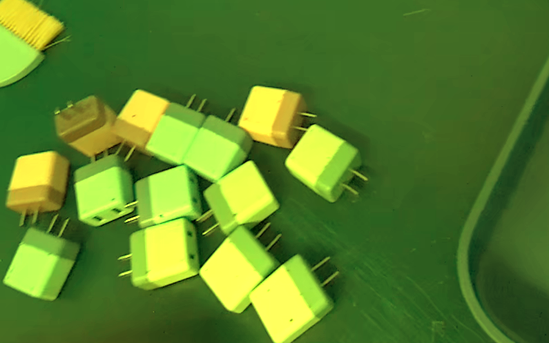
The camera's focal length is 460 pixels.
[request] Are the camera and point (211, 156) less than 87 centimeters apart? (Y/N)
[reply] Y
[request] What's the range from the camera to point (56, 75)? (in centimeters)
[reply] 51.7 centimeters
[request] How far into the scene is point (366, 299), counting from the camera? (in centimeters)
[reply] 34.0 centimeters
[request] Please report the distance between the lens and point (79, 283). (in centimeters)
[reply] 41.2 centimeters
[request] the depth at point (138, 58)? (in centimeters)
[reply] 49.4 centimeters
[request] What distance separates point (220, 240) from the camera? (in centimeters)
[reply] 39.0 centimeters
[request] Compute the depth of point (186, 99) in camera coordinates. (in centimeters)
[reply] 45.7 centimeters
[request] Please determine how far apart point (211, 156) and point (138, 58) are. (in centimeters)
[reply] 16.7 centimeters
